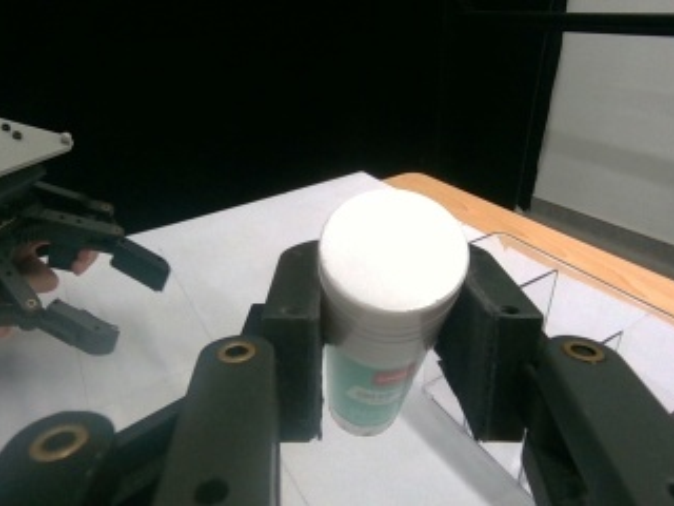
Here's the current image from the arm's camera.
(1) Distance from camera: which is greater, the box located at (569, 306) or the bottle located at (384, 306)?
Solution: box
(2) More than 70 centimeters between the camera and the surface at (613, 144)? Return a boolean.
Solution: true
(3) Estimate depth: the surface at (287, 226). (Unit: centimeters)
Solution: 51.3
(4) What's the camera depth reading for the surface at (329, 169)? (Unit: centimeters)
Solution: 113.5
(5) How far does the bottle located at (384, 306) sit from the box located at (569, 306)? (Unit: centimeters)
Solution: 21.3
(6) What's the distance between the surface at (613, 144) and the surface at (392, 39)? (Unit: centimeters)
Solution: 84.2
